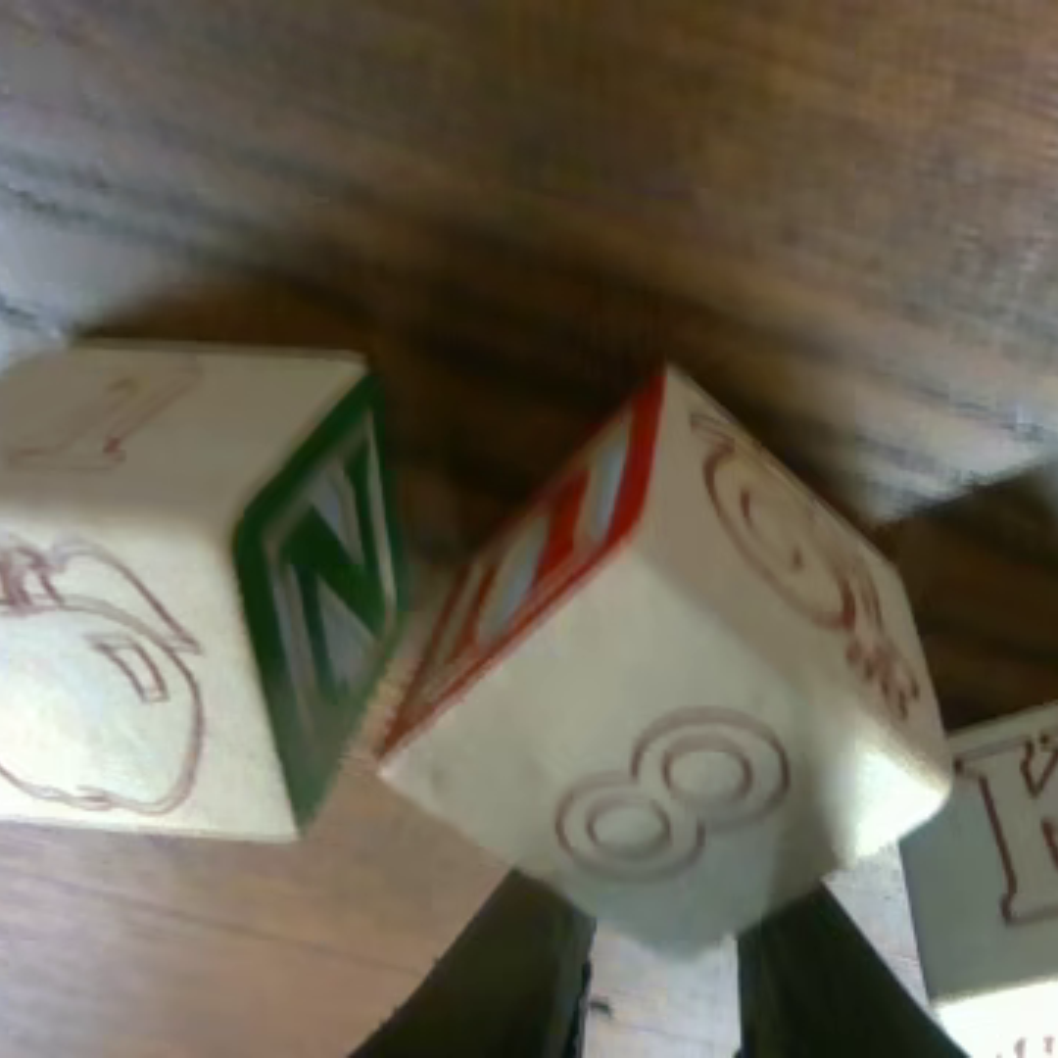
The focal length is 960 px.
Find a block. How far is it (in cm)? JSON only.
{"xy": [101, 553], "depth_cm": 6.0}
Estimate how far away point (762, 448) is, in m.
0.09
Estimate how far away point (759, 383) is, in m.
0.08
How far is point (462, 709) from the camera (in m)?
0.07
